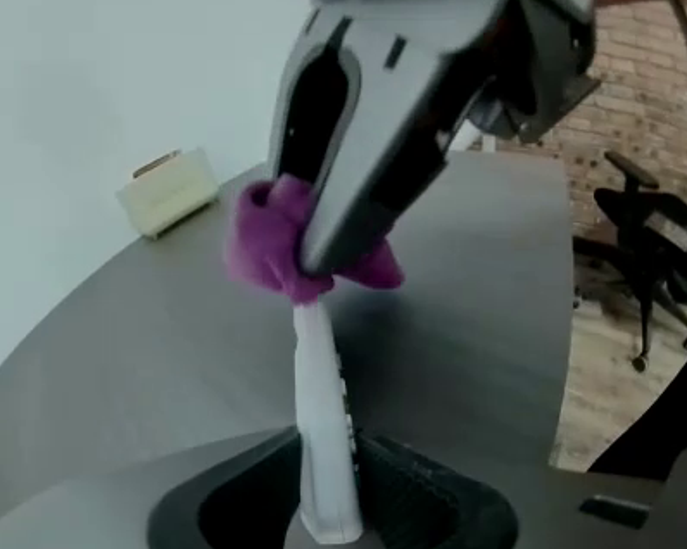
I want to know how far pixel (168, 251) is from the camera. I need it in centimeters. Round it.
Close to 40 cm.

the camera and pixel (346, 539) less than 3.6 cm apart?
nope

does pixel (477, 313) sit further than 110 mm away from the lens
yep

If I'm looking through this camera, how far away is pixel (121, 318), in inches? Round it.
The depth is 11 in.

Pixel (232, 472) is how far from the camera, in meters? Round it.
The camera is 0.06 m from pixel (232, 472).

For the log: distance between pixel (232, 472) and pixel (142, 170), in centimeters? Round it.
Best guess: 57 cm.

